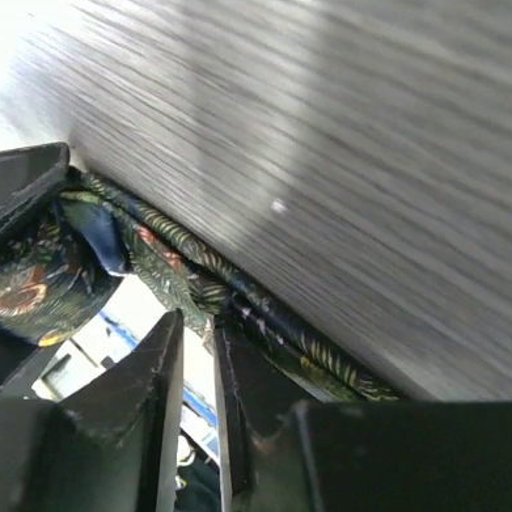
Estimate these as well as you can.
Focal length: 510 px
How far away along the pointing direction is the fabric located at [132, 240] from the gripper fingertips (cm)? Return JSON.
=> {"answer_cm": 2.2}
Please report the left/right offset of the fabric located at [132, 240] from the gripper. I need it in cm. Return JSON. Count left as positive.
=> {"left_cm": 1.9}
